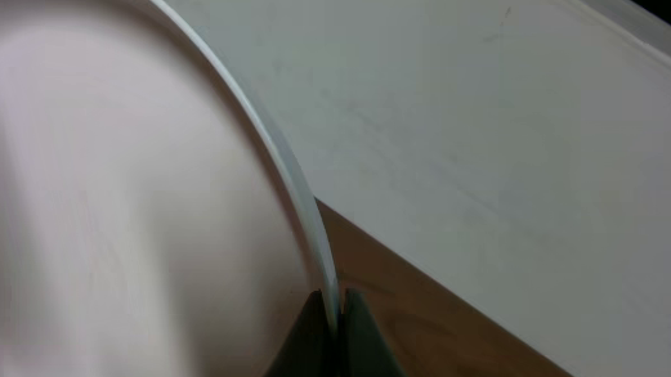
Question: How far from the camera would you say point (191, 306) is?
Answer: It's about 13.2 centimetres away.

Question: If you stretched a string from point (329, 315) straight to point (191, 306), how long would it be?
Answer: approx 6.7 centimetres

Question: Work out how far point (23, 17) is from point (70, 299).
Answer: About 9.6 centimetres.

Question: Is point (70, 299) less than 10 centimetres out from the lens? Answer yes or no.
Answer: no

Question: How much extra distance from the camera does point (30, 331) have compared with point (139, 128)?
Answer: Roughly 2.8 centimetres farther from the camera.

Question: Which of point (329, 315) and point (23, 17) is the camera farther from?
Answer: I'd go with point (23, 17).

